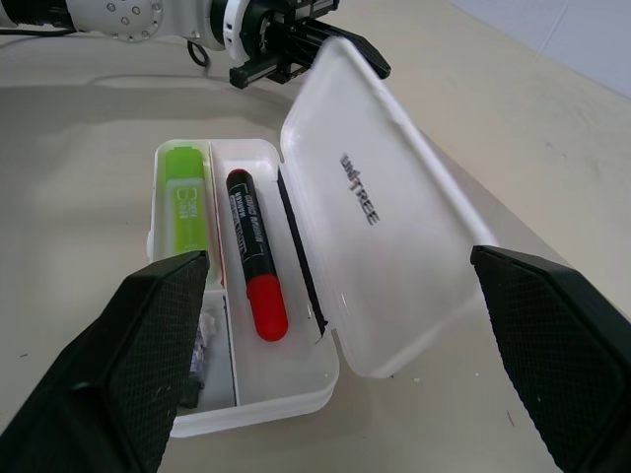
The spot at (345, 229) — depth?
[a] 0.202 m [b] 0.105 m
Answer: [a] 0.202 m
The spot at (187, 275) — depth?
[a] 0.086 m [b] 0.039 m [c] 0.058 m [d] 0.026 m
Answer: [a] 0.086 m
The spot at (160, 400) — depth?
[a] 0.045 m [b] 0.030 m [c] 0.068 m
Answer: [c] 0.068 m
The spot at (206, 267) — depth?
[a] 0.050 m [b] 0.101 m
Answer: [b] 0.101 m
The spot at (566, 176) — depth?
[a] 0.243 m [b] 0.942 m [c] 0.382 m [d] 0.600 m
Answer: [c] 0.382 m
